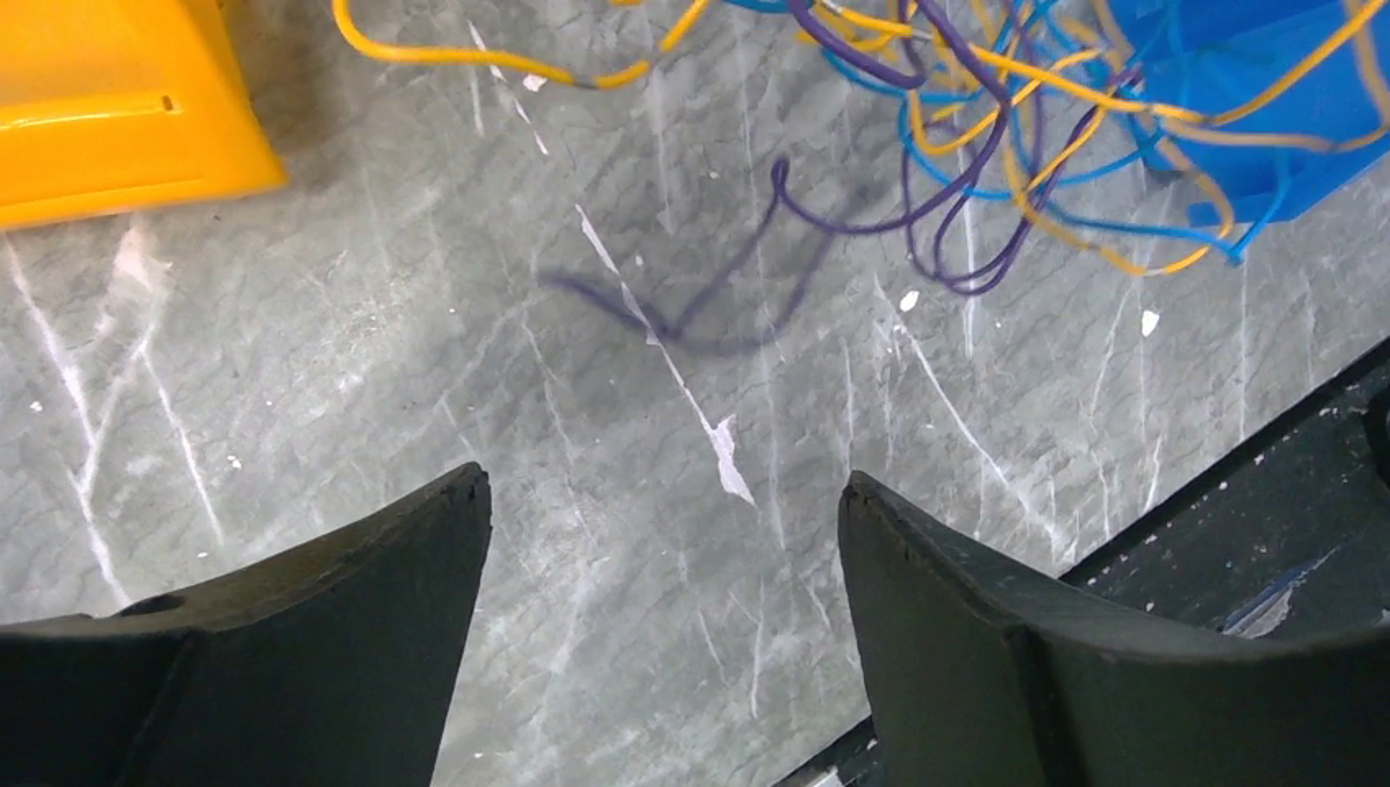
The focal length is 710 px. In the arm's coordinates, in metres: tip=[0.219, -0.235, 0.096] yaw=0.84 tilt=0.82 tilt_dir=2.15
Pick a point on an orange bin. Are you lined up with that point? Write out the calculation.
Orange bin: at (128, 122)
Spot straight below the gripper: (607, 425)
Gap right in the image ≈ -0.109 m
Gap up in the image ≈ 0.075 m
Image right, in the arm's axes = (cos(yaw), sin(yaw)) = (cos(0.84), sin(0.84)) = (0.667, 0.745)
Image up, in the arm's axes = (-sin(yaw), cos(yaw)) = (-0.745, 0.667)
Move = gap right × image right + gap up × image up = -0.109 × (0.667, 0.745) + 0.075 × (-0.745, 0.667) = (-0.129, -0.031) m
Goal = tip + move = (0.219, -0.235) + (-0.129, -0.031) = (0.090, -0.266) m
Distance to move = √((-0.129)² + (-0.031)²) = 0.133 m
Lined up (within 0.02 m)? 0.133 ≥ 0.02, so no
